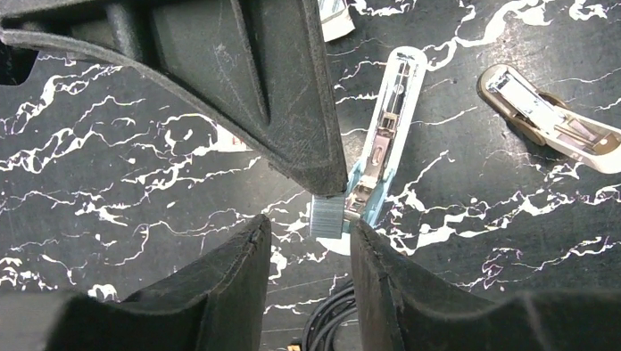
Q1. Along the viewing direction, how far away is the spot at pixel (35, 4)? No need to be exact.
A1. around 117 mm

Q2. Along the viewing direction, how far away is the spot at pixel (452, 81)? No need to be exact.
A2. around 295 mm

Q3. Along the viewing direction, how far away is the spot at pixel (151, 40)? No need to be exact.
A3. around 128 mm

